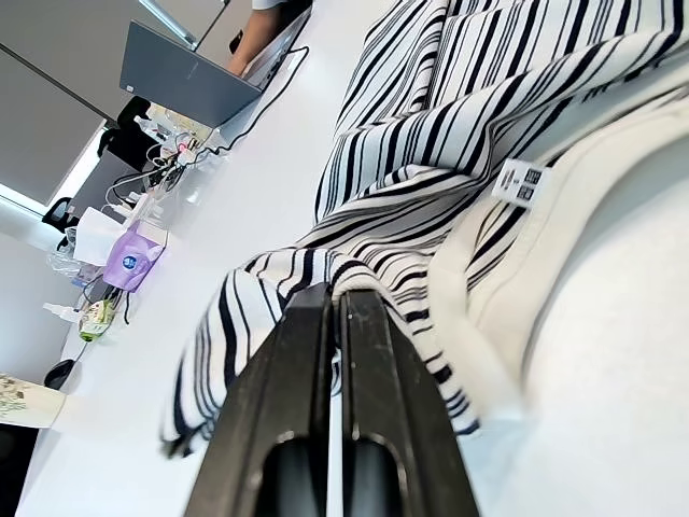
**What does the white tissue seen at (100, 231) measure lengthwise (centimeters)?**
10.8 centimeters.

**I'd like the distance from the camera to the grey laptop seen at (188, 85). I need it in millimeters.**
744 millimeters.

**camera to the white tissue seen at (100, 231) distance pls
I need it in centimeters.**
65.9 centimeters.

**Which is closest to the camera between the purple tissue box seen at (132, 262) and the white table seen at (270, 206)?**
The white table.

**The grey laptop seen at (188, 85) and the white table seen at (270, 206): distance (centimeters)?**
57.7 centimeters.

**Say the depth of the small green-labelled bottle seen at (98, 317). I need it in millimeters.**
685 millimeters.

